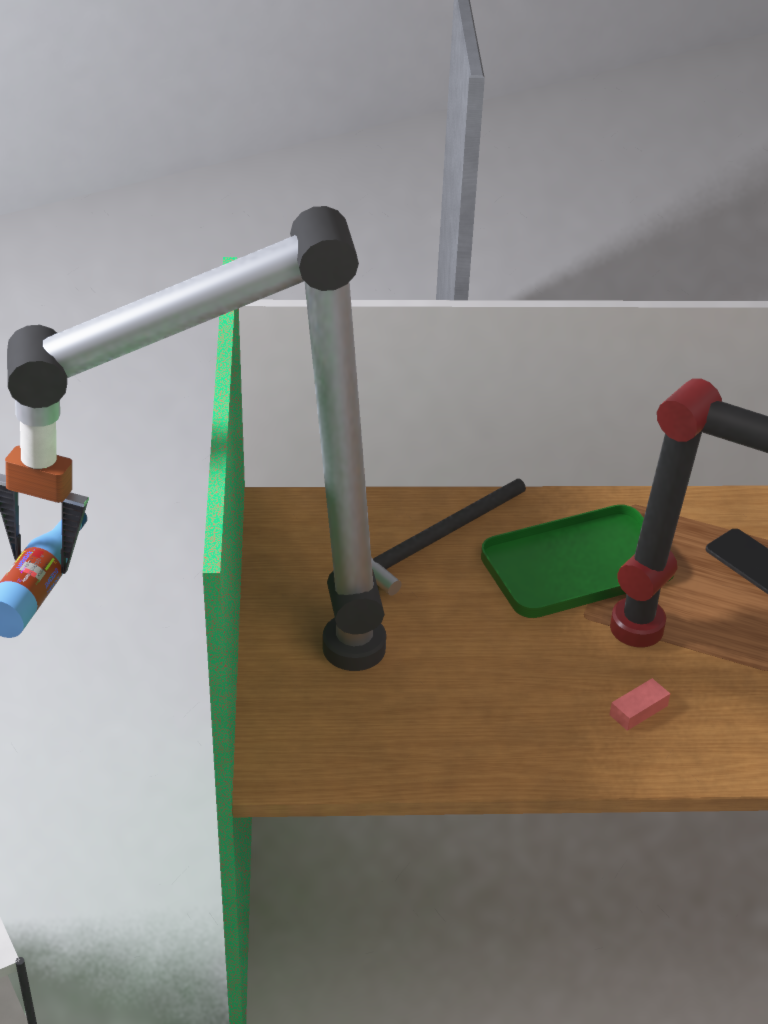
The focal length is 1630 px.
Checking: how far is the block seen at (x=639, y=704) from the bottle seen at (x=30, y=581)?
About 85 cm.

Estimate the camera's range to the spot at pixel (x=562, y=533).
About 256 cm.

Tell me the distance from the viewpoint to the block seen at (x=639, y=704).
About 226 cm.

